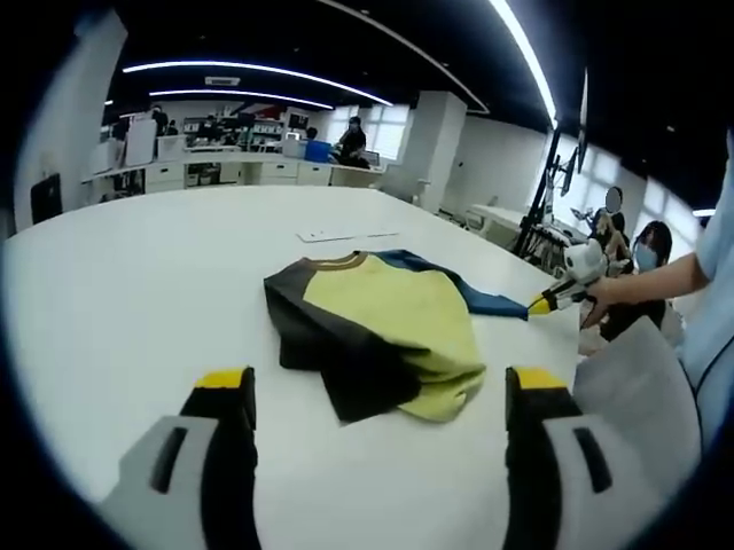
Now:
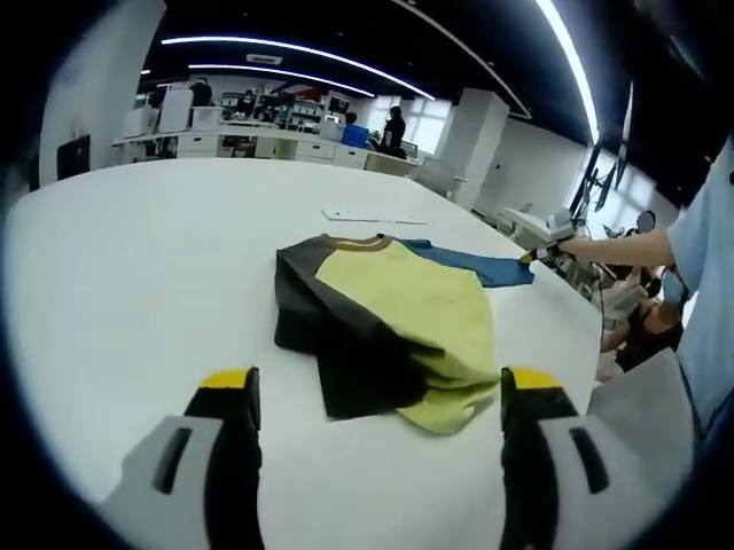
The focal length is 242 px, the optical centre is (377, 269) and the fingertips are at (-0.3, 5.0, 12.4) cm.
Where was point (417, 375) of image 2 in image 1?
[410, 374]
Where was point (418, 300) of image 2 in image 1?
[400, 308]
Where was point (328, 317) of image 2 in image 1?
[325, 336]
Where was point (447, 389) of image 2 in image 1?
[438, 382]
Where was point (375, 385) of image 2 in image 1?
[375, 388]
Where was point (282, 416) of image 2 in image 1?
[299, 428]
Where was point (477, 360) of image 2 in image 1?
[461, 354]
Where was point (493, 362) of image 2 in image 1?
[476, 354]
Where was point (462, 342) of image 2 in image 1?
[445, 339]
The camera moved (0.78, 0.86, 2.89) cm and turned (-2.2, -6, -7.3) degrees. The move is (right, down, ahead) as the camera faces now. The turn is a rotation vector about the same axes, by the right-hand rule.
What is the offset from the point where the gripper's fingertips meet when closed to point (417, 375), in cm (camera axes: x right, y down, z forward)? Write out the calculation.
Match in image 1: (410, 374)
Lens distortion: small
Corrected for the turn = (410, 374) rotated by (2.2, 6, 7.3) degrees = (422, 370)
Shift in x = 422 - 417 = 5 px, too small to triangulate
Depth by eye: about 20.4 cm
Right of the camera: about 3.6 cm
Down from the camera: about 9.7 cm
Offset = (right, down, depth) - fingertips = (3.6, 9.7, 20.4) - (-0.3, 5.0, 12.4) = (3.9, 4.7, 8.0) cm
Between the fingers? no
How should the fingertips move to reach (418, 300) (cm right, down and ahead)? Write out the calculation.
Match in image 1: (400, 308)
Lens distortion: small
Corrected for the turn = (400, 308) rotated by (2.2, 6, 7.3) degrees = (421, 303)
Shift in x = 421 - 418 = 3 px, too small to triangulate
Depth by eye: about 31.6 cm
Right of the camera: about 5.3 cm
Down from the camera: about 4.2 cm
Offset = (right, down, depth) - fingertips = (5.3, 4.2, 31.6) - (-0.3, 5.0, 12.4) = (5.6, -0.8, 19.2) cm
Between the fingers? no
